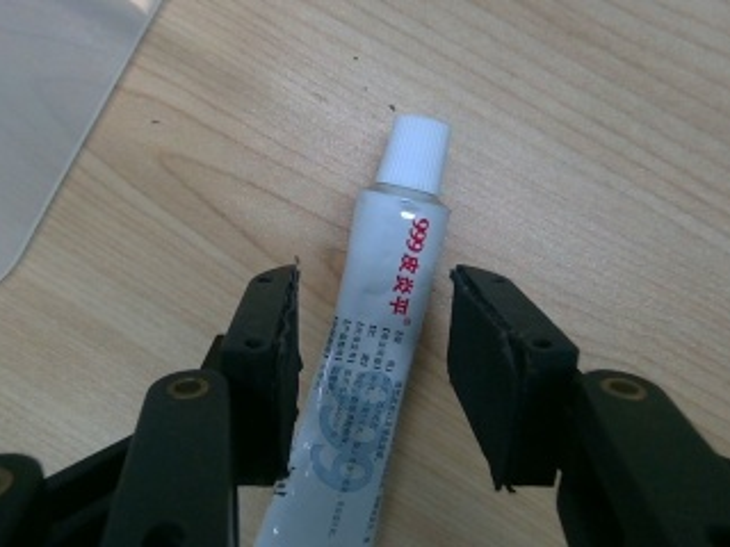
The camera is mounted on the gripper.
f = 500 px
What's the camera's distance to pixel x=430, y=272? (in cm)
about 11.0 cm
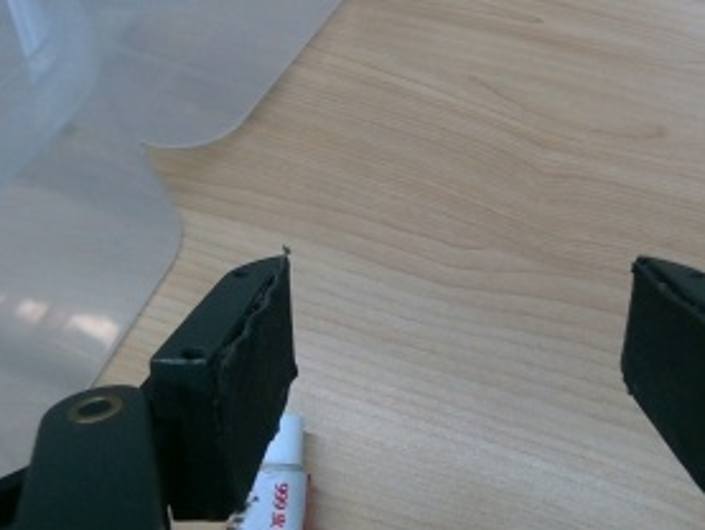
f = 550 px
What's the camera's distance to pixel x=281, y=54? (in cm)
about 28.5 cm
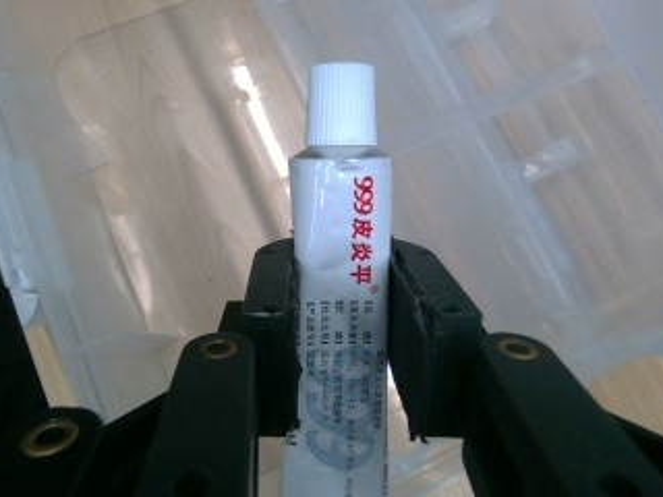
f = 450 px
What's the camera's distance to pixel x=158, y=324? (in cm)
about 25.7 cm
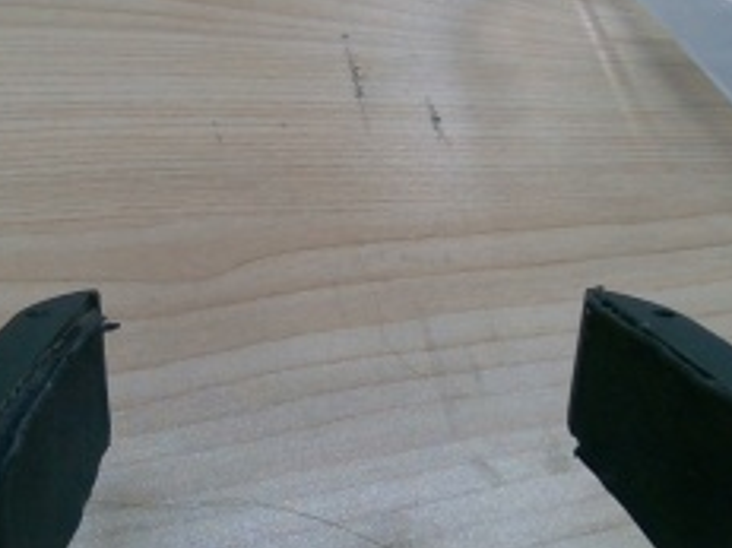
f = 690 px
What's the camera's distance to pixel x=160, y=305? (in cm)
about 14.4 cm
